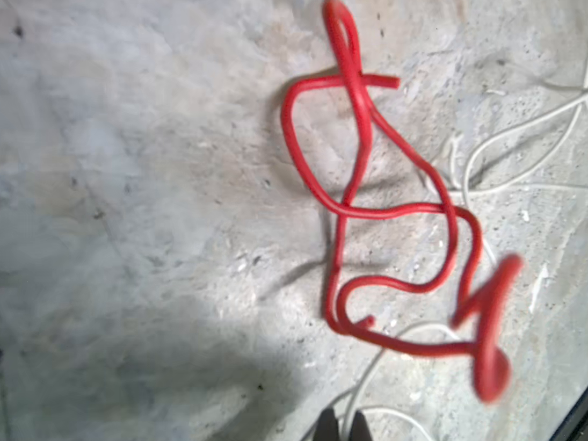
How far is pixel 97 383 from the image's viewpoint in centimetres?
8.5

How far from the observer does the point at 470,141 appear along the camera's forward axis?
0.416 feet

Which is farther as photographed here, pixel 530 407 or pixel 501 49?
pixel 530 407

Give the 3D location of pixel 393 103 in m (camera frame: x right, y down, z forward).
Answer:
(0.032, -0.034, 0.110)

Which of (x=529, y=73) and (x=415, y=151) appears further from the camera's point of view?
(x=529, y=73)

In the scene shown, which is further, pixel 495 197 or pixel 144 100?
pixel 495 197

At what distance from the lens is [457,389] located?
0.457 ft

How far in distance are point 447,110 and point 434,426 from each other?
11.2 centimetres

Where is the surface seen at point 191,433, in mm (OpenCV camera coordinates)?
(-25, 50, 95)

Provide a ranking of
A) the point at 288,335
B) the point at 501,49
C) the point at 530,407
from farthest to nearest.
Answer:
the point at 530,407 → the point at 501,49 → the point at 288,335

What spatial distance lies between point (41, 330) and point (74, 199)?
0.03m

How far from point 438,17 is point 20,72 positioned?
11.2 centimetres

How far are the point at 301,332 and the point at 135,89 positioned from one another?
7.1cm

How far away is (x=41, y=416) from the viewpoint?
81mm

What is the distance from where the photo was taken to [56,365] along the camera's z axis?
0.08 metres

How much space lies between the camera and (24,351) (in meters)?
0.08

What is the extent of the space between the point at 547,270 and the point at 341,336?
0.384 feet

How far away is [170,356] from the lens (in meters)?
0.09

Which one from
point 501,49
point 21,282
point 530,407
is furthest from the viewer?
point 530,407

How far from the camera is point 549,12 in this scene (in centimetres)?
13.9

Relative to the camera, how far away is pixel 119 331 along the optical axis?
3.36 inches

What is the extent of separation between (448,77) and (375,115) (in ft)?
0.12

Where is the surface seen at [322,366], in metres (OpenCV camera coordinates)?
(0.009, 0.041, 0.109)
